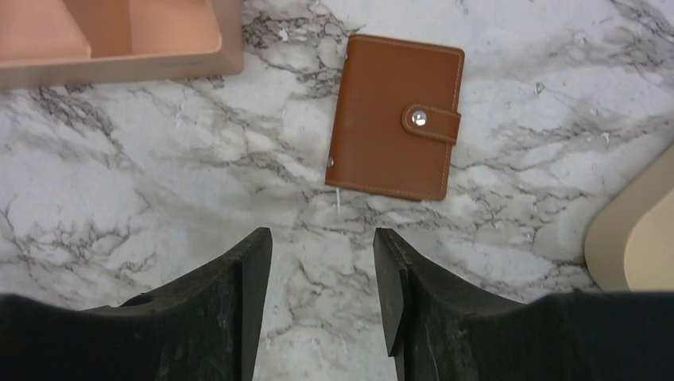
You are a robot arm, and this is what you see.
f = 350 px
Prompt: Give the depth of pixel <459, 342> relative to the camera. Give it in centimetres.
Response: Looks like 5.3 centimetres.

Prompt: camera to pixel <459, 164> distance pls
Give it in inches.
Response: About 9.6 inches.

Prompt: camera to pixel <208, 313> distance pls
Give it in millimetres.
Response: About 74 millimetres from the camera.

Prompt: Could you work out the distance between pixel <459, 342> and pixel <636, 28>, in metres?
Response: approx 0.298 metres

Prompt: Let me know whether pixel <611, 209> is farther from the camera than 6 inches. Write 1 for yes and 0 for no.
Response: 1

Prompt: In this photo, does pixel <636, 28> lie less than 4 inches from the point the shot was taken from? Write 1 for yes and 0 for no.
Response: 0

